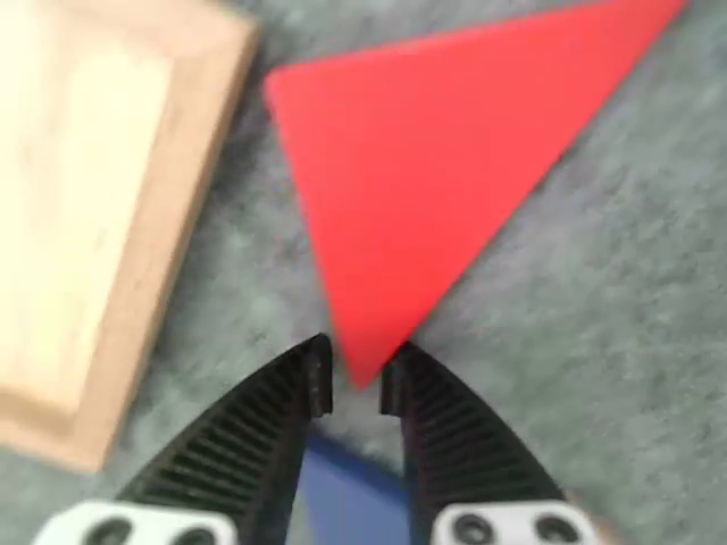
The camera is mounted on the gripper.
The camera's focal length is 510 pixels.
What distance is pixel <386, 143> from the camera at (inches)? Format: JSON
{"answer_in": 4.1}
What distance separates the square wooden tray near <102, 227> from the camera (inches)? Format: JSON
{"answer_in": 4.6}
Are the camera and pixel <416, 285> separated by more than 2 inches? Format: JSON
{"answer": true}
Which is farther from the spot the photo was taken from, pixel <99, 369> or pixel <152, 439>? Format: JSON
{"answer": "pixel <152, 439>"}
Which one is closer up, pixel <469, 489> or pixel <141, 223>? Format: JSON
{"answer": "pixel <469, 489>"}
